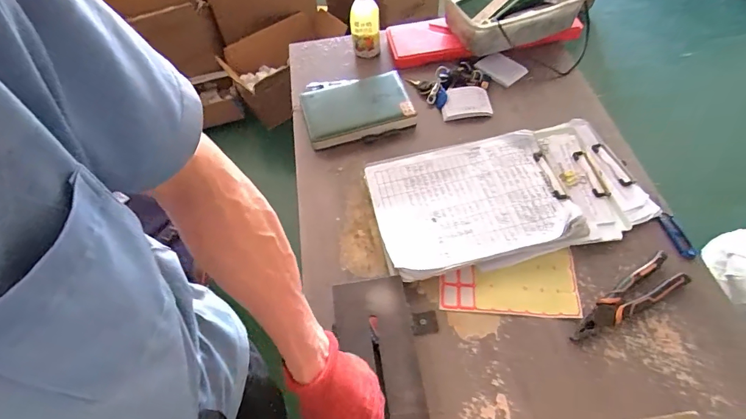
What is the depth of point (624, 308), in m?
0.579
